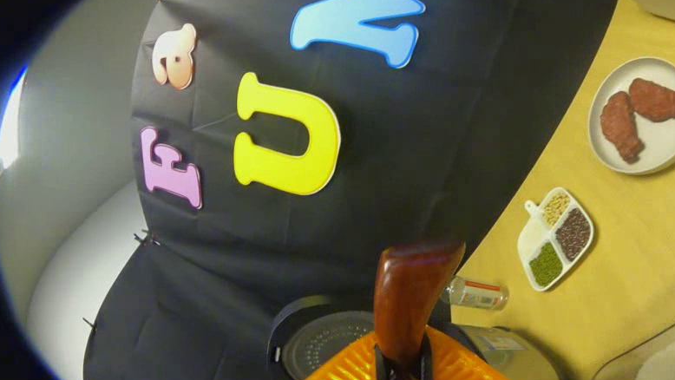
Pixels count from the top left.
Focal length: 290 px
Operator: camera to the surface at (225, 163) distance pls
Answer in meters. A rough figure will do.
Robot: 0.81 m.
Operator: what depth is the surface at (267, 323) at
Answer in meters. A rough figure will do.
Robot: 0.93 m.
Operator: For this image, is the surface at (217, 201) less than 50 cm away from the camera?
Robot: No.
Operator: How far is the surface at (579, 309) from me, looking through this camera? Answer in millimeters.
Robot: 235 mm.
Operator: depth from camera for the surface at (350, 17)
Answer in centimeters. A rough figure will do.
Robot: 51 cm.
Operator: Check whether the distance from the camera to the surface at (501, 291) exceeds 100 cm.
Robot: No.
